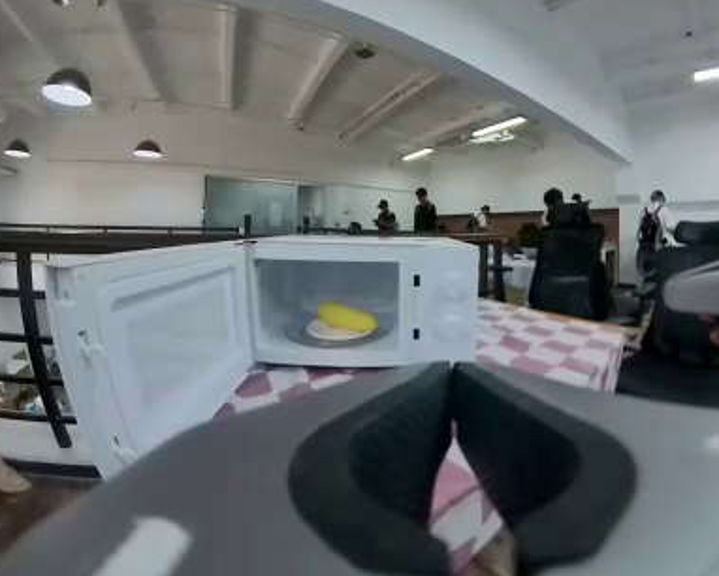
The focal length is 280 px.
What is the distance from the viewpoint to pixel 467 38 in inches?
52.92

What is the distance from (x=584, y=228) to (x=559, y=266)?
26.5cm

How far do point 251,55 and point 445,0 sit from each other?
10.548 feet

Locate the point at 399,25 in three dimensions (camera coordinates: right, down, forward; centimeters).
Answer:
(13.4, -145.2, 116.6)

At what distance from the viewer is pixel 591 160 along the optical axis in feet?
10.74

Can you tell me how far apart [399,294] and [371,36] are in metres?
1.59

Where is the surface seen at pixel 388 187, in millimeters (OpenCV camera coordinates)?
(528, -1996, 5437)

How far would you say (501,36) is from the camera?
1450mm

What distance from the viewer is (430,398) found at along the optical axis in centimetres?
9.7

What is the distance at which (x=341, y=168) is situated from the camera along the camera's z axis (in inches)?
217.25

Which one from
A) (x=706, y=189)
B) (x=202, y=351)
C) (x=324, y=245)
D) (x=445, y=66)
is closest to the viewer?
(x=202, y=351)

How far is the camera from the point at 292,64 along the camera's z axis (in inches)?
136.99

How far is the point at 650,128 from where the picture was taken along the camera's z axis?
2.35m

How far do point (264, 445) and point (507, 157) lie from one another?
18.649ft

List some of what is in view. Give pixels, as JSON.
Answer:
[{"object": "far-off people", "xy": [424, 208]}]

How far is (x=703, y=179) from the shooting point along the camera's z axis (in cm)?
189.3

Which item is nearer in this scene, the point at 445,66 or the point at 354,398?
the point at 354,398

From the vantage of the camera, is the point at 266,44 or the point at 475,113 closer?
the point at 266,44
